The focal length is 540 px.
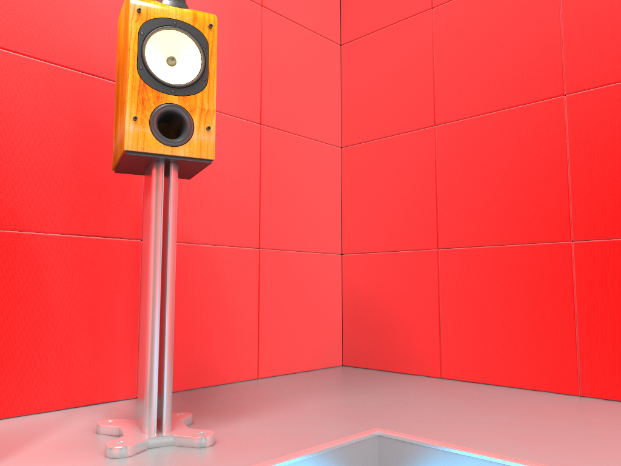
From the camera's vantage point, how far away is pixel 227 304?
6.48 feet

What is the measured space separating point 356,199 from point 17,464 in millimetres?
1695

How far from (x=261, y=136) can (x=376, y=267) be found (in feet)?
2.43

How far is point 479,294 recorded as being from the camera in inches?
78.3

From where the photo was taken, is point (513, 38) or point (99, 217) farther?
point (513, 38)

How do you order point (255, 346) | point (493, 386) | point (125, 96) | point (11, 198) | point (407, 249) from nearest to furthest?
point (125, 96), point (11, 198), point (493, 386), point (255, 346), point (407, 249)

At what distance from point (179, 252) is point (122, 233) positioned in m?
0.22

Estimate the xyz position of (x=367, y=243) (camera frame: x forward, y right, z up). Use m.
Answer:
(2.37, 0.25, -0.05)

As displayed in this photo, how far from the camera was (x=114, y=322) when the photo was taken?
5.45ft

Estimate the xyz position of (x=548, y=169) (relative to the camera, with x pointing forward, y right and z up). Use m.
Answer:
(1.85, 0.82, 0.22)

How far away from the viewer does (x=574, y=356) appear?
175 cm

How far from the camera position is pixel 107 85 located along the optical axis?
1697 millimetres

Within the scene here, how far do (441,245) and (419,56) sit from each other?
0.80 meters

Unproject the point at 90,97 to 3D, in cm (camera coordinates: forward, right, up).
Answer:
(166, -68, 42)

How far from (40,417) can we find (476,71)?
1.87 meters

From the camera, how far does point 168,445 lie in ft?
3.87

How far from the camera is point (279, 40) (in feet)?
7.45

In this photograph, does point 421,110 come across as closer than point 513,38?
No

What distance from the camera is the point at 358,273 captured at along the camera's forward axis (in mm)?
2390

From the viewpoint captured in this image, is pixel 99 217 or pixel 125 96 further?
pixel 99 217

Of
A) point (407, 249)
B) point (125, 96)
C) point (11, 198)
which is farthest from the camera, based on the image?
point (407, 249)

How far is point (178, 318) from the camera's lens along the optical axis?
5.98ft

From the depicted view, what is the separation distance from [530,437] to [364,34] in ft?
6.12
